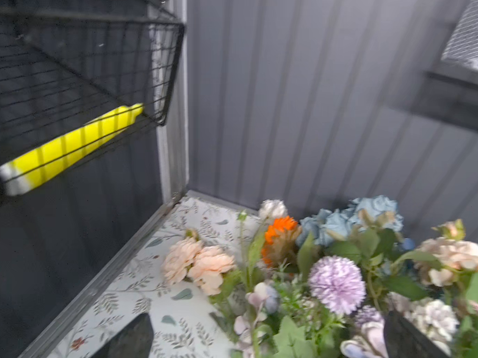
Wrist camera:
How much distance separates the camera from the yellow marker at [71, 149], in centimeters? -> Its depth is about 14.1 centimeters.
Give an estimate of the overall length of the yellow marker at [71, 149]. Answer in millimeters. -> close to 101 millimeters
